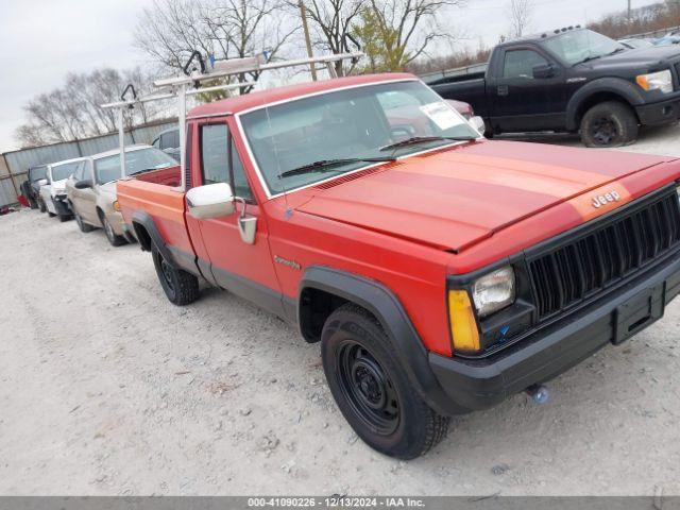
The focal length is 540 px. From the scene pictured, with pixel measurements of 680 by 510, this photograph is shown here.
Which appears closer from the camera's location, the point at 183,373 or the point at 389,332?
the point at 389,332

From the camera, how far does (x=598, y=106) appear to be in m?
8.56

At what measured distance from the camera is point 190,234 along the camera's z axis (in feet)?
15.0

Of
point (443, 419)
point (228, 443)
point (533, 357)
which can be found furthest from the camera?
point (228, 443)

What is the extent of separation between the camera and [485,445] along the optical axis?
2930mm

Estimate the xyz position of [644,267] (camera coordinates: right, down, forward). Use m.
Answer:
(1.56, 0.06, 2.78)

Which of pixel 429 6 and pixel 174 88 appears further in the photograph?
pixel 429 6

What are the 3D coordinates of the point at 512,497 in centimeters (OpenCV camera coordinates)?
(81, 114, 254)

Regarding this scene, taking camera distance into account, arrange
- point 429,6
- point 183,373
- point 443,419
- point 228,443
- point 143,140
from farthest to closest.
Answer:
point 429,6 → point 143,140 → point 183,373 → point 228,443 → point 443,419

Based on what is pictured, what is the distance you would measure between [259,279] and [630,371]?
241 cm

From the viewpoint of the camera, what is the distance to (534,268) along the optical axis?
237 centimetres

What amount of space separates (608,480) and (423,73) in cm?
3467

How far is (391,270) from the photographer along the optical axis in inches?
96.3

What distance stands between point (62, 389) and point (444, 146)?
3.59m

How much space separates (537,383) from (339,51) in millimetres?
35120

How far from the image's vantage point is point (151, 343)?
5.04m

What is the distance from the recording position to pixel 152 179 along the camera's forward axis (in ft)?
21.0

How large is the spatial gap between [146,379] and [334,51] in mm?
34712

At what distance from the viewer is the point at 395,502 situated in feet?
8.70

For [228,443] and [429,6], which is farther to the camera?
[429,6]

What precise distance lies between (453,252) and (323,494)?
4.82 ft

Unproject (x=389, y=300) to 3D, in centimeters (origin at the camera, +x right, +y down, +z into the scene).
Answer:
(22, 20, 246)

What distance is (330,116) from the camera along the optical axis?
3676 millimetres
